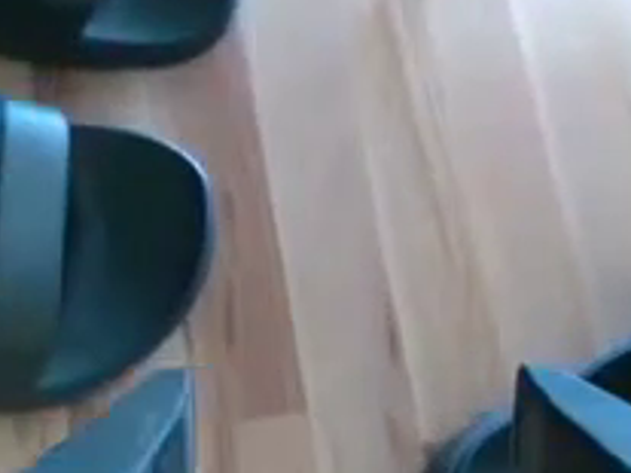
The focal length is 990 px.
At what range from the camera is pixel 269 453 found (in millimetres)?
358

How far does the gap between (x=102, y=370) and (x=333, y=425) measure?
9.3cm

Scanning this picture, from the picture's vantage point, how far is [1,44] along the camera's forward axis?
36.0cm

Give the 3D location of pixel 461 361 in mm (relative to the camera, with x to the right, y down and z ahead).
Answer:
(58, 50, 399)

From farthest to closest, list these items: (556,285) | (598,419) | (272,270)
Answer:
1. (556,285)
2. (272,270)
3. (598,419)

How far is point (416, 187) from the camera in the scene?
416 millimetres

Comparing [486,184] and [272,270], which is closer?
[272,270]

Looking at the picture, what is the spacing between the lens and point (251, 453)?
35.6 cm

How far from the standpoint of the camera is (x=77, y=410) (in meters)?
0.338

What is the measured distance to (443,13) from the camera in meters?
0.450

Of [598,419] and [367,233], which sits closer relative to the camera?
[598,419]

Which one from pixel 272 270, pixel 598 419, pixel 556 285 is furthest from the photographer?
pixel 556 285

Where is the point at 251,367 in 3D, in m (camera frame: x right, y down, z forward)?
(-0.024, 0.049, 0.366)

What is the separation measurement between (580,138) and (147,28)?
0.204 metres

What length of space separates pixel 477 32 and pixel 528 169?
0.068 m

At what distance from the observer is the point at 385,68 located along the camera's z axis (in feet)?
1.409

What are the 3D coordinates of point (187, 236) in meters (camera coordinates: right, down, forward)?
(-0.045, 0.000, 0.349)

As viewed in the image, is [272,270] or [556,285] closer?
[272,270]

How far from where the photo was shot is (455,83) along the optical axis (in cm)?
44.0

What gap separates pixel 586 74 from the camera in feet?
1.541

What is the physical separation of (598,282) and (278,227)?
0.147 meters

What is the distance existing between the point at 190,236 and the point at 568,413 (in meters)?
0.266

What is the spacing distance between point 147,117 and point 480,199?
5.72 inches
